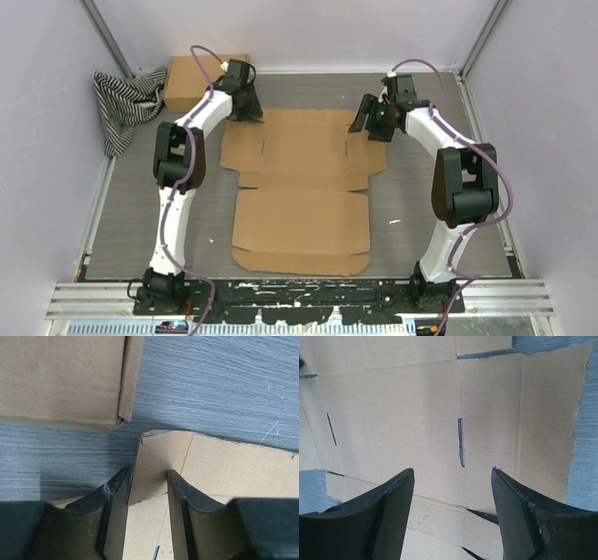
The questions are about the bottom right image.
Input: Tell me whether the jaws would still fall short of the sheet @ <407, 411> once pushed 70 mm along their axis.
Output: Yes.
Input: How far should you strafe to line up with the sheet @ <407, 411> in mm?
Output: 58 left
